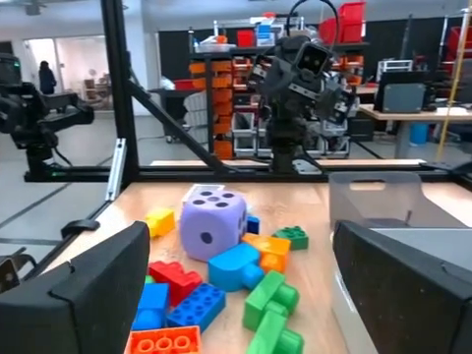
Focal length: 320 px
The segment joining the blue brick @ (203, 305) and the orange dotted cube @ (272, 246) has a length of 5.0 inches.
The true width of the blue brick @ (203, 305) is 1.4 inches.
